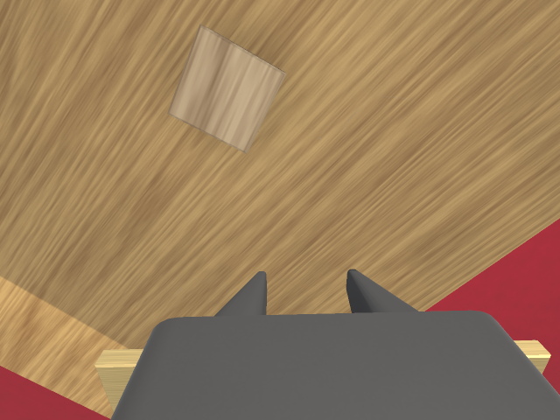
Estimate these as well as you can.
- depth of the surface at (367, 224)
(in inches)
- 9.5 inches or so.
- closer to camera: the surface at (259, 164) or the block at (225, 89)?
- Should be the block at (225, 89).
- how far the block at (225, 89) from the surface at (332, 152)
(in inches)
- Best guess: 3.6 inches.
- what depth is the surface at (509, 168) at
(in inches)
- The camera is 8.7 inches from the surface at (509, 168).
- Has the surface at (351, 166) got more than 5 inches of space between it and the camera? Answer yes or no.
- yes
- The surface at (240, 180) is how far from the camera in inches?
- Depth: 8.9 inches.
